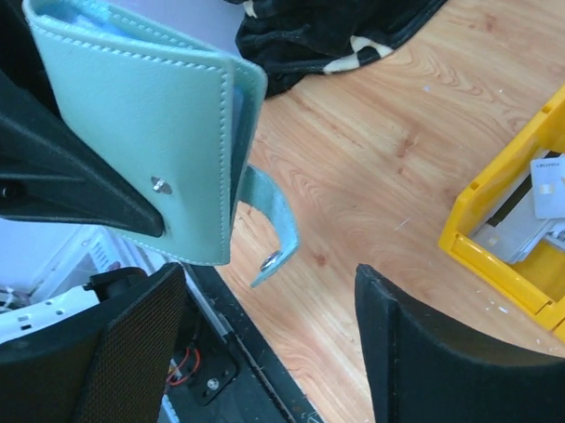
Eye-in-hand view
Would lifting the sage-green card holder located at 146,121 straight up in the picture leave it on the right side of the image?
no
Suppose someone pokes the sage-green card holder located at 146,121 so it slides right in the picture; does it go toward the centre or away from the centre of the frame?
toward the centre
